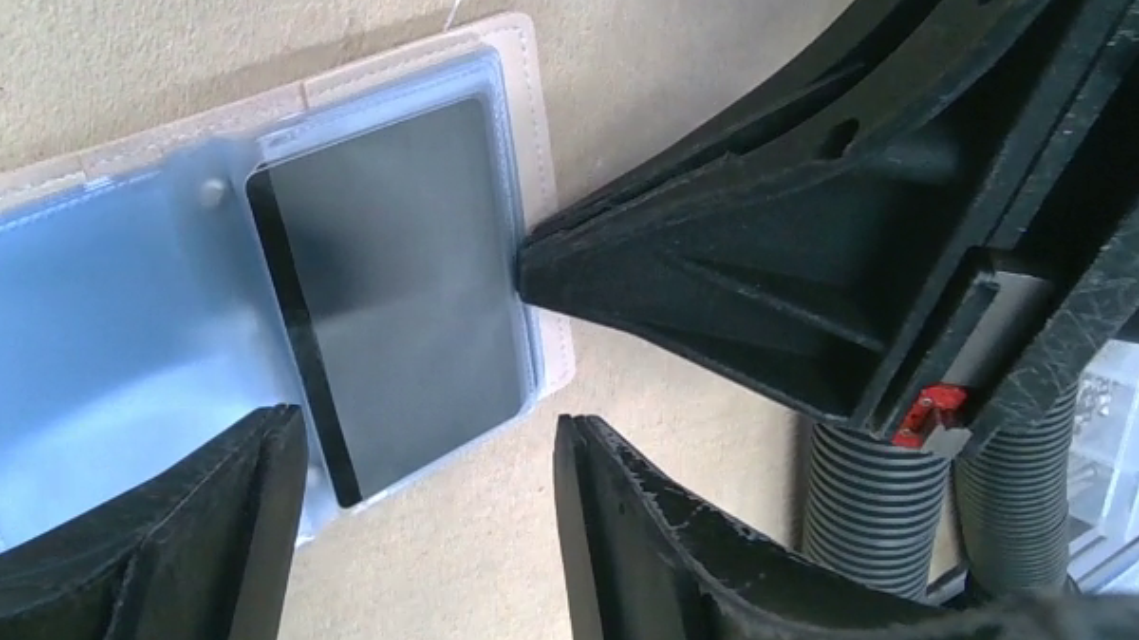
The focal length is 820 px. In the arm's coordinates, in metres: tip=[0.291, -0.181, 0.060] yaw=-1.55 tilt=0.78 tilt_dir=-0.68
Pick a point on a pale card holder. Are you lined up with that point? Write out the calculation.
Pale card holder: at (4, 338)
Spot straight below the gripper: (322, 346)
Gap right in the image ≈ -0.063 m
Gap up in the image ≈ 0.012 m
Image right, in the arm's axes = (cos(yaw), sin(yaw)) = (cos(-1.55), sin(-1.55)) = (0.021, -1.000)
Image up, in the arm's axes = (-sin(yaw), cos(yaw)) = (1.000, 0.021)
Move = gap right × image right + gap up × image up = -0.063 × (0.021, -1.000) + 0.012 × (1.000, 0.021) = (0.011, 0.063) m
Target = tip + move = (0.291, -0.181) + (0.011, 0.063) = (0.302, -0.118) m
Distance to move = √(0.011² + 0.063²) = 0.064 m
Lined up (within 0.02 m)? 0.064 ≥ 0.02, so no
